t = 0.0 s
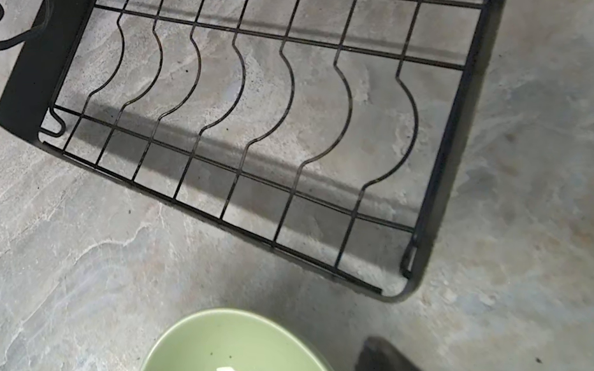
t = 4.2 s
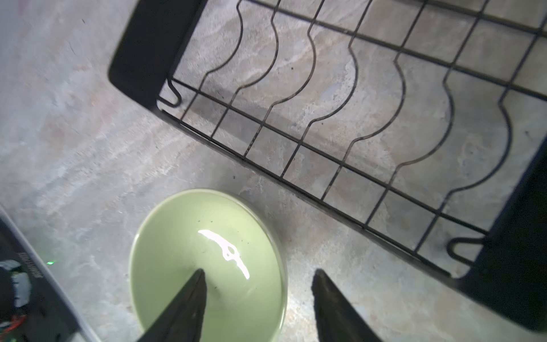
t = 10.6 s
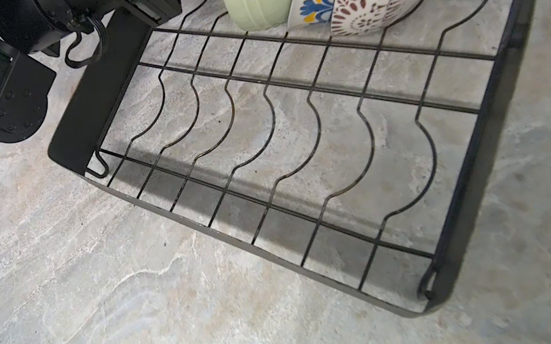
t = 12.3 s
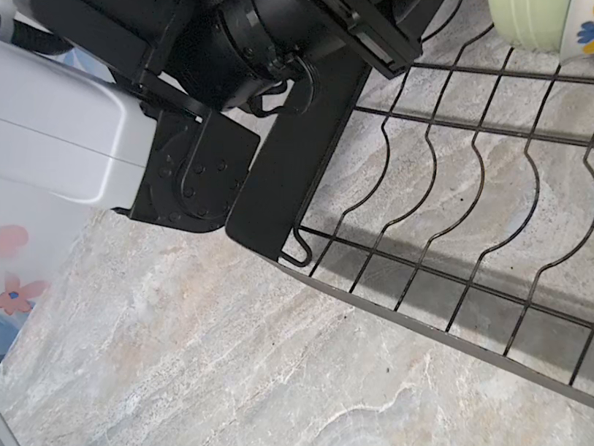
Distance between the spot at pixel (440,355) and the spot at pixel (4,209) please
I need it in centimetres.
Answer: 51.0 cm
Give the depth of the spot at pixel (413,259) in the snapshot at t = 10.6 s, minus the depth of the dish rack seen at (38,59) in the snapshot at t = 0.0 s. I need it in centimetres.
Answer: -4.2 cm
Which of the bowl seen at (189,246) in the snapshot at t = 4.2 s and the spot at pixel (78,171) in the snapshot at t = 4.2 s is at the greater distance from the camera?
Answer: the spot at pixel (78,171) in the snapshot at t = 4.2 s
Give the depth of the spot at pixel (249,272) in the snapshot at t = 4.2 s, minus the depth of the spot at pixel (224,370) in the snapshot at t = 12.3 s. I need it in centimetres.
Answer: -22.5 cm
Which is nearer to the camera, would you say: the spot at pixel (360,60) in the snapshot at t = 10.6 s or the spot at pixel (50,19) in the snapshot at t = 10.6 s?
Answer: the spot at pixel (50,19) in the snapshot at t = 10.6 s
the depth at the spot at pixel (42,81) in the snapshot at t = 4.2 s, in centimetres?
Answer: 26.7 cm
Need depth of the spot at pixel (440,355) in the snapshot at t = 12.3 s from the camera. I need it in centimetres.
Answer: 28.0 cm
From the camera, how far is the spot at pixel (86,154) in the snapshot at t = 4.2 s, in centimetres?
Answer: 24.1 cm
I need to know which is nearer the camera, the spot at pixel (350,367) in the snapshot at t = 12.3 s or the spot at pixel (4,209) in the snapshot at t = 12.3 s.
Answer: the spot at pixel (350,367) in the snapshot at t = 12.3 s
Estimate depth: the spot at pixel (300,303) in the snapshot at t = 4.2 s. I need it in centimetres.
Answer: 17.4 cm
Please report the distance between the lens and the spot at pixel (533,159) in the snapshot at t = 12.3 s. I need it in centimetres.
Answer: 28.7 cm
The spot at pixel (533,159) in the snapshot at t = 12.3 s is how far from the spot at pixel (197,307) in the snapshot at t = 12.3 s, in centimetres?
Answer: 28.9 cm
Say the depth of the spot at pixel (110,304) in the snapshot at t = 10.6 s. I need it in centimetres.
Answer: 29.3 cm
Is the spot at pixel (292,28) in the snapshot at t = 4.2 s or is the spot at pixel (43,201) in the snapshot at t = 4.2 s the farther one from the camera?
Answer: the spot at pixel (43,201) in the snapshot at t = 4.2 s
